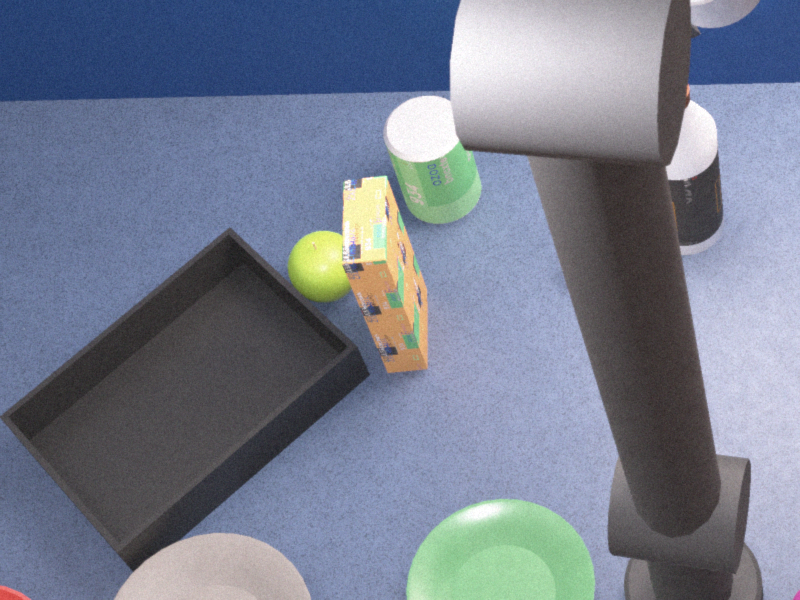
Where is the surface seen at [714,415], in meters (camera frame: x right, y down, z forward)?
(0.270, 0.099, 1.535)

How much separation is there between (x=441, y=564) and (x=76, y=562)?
33.2cm

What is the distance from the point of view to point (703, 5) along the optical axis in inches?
47.48

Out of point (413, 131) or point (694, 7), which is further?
point (413, 131)

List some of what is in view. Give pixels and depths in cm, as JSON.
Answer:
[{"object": "box", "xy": [384, 274], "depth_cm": 147.9}]

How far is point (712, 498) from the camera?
4.061 ft

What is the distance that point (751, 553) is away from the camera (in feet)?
4.693

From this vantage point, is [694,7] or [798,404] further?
[798,404]

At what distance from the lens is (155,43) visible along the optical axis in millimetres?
1768

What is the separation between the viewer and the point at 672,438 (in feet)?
3.632

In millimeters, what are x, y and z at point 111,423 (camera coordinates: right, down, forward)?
(-266, 114, 1649)

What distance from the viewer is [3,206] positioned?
1.813 metres

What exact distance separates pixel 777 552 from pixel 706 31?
1.613 feet

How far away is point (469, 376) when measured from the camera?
1603 mm

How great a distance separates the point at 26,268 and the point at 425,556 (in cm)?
53.2

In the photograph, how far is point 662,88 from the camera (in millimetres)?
755

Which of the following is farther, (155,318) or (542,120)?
(155,318)

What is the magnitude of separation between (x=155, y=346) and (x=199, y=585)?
253 millimetres
